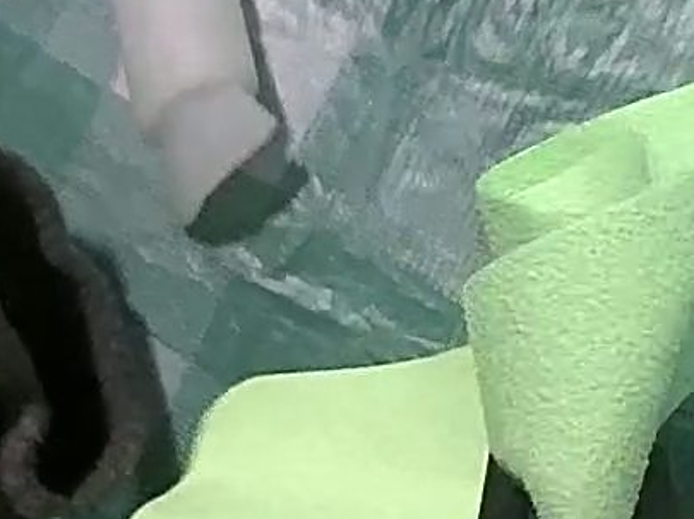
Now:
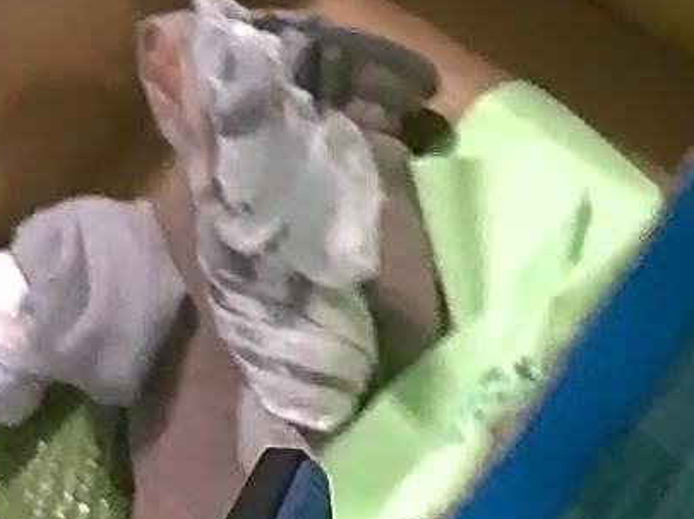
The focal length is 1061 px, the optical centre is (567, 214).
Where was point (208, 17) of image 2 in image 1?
out of view
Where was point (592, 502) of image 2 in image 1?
out of view
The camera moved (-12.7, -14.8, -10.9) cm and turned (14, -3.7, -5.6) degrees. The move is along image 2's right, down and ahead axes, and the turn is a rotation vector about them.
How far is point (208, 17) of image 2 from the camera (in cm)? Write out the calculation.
Same point in image 1: out of view, so can't triangulate
Depth by eye ≈ 25.1 cm
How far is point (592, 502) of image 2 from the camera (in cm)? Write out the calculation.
Same point in image 1: out of view, so can't triangulate
Depth by eye ≈ 31.3 cm
